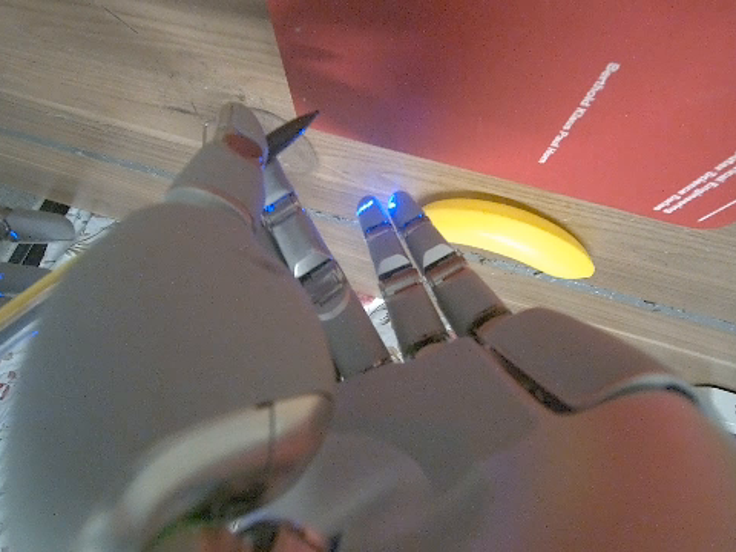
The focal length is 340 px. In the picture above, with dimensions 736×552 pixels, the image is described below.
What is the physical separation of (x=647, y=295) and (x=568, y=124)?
27.2 cm

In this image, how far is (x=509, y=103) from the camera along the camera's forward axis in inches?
5.98

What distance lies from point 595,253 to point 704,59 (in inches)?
8.24

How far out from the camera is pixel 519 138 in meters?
0.167

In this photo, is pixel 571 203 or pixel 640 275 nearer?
pixel 571 203

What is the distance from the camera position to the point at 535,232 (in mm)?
264

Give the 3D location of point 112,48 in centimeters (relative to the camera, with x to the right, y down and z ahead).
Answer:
(-18.2, -14.9, 24.7)

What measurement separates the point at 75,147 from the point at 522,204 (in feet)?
1.679

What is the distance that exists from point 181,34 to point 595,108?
23.7 centimetres

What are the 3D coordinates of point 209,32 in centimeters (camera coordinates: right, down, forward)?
(-9.7, -13.6, 21.1)

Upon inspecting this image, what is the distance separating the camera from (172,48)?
0.230m

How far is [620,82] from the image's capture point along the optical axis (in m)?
0.130

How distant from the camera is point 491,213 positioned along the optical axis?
0.863ft

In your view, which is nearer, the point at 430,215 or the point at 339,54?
the point at 339,54

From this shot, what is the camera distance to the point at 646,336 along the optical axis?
426 millimetres

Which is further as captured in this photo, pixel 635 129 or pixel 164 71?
pixel 164 71

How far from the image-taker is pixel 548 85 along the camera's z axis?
0.139 meters
